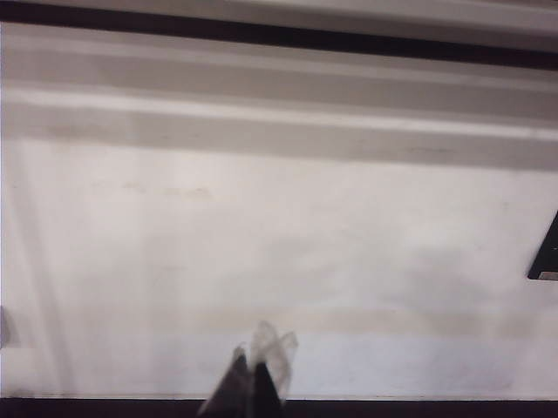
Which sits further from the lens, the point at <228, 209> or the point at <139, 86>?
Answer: point at <228, 209>
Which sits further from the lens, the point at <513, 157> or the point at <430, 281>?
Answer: point at <430, 281>
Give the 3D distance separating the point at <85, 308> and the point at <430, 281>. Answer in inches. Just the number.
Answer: 21.4
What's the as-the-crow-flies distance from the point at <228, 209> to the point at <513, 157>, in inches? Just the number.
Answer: 15.9
